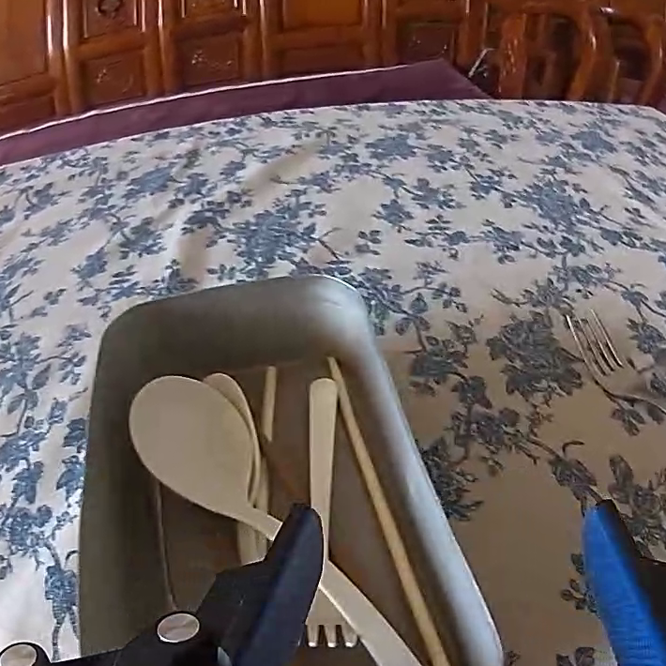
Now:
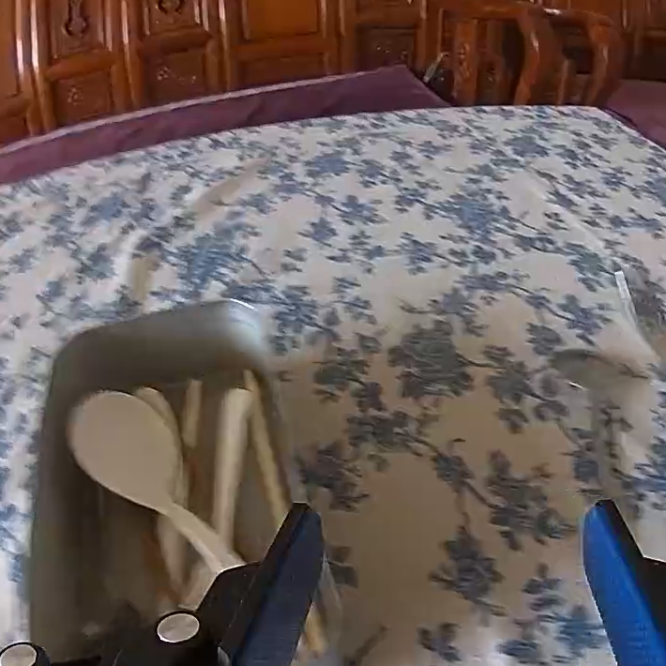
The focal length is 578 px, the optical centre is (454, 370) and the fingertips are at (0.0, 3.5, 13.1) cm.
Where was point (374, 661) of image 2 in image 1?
out of view
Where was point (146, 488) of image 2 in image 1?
[219, 489]
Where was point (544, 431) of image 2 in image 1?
[661, 434]
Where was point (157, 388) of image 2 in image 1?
[229, 374]
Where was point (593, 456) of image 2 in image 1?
out of view
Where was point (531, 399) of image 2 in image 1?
[643, 399]
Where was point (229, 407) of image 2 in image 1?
[314, 398]
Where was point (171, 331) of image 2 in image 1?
[244, 308]
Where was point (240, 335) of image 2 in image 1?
[327, 315]
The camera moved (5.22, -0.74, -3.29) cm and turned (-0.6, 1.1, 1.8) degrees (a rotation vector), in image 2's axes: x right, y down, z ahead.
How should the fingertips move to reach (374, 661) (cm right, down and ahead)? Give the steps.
In image 1: out of view, so can't triangulate
Depth ≈ 21.9 cm
Right of the camera ≈ -3.4 cm
Down from the camera ≈ 12.2 cm
Offset = (right, down, depth) - fingertips = (-3.4, 12.2, 21.9) - (0.0, 3.5, 13.1) = (-3.4, 8.7, 8.8) cm
Between the fingers? no
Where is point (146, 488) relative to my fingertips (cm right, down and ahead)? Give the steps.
In image 1: (219, 489)
Lens distortion: too large to triangulate
Depth ≈ 24.5 cm
Right of the camera ≈ -14.8 cm
Down from the camera ≈ 5.7 cm
Offset = (right, down, depth) - fingertips = (-14.8, 5.7, 24.5) - (0.0, 3.5, 13.1) = (-14.8, 2.2, 11.4) cm
Between the fingers? no
